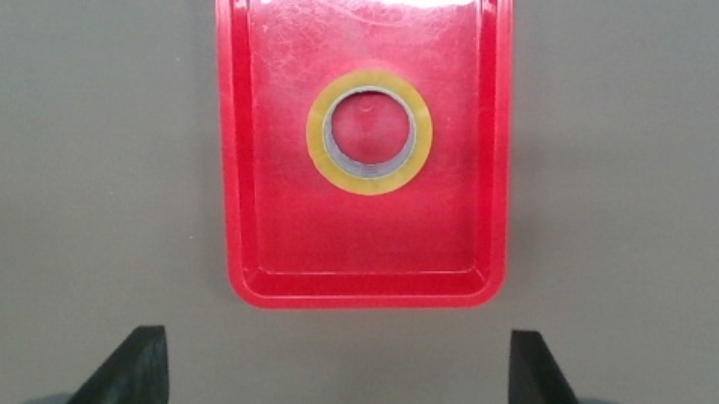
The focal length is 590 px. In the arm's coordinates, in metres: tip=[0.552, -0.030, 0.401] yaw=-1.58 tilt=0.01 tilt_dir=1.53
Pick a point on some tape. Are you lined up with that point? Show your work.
Tape: at (361, 178)
Going straight down, the gripper lands at: (371, 145)
Gap right in the picture ≈ -0.010 m
Gap up in the picture ≈ -0.023 m
Picture right, in the arm's axes = (cos(yaw), sin(yaw)) = (cos(-1.58), sin(-1.58)) = (-0.009, -1.000)
Picture up, in the arm's axes = (-sin(yaw), cos(yaw)) = (1.000, -0.009)
Move = gap right * picture right + gap up * picture up = -0.010 * (-0.009, -1.000) + (-0.023) * (1.000, -0.009) = (-0.023, 0.010) m
New position = tip + move = (0.552, -0.030) + (-0.023, 0.010) = (0.529, -0.020) m
Length of the move = sqrt((-0.023)^2 + 0.010^2) = 0.025 m
Lined up (within 0.02 m)? 0.025 >= 0.02, so no
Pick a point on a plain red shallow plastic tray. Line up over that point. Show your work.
Plain red shallow plastic tray: at (365, 61)
Going straight down, the gripper lands at: (371, 145)
Gap right in the picture ≈ -0.005 m
Gap up in the picture ≈ 0.081 m
Picture right, in the arm's axes = (cos(yaw), sin(yaw)) = (cos(-1.58), sin(-1.58)) = (-0.009, -1.000)
Picture up, in the arm's axes = (-sin(yaw), cos(yaw)) = (1.000, -0.009)
Move = gap right * picture right + gap up * picture up = -0.005 * (-0.009, -1.000) + 0.081 * (1.000, -0.009) = (0.081, 0.004) m
New position = tip + move = (0.552, -0.030) + (0.081, 0.004) = (0.633, -0.026) m
Length of the move = sqrt(0.081^2 + 0.004^2) = 0.081 m
Lined up before moving (within 0.02 m)? 0.081 >= 0.02, so no
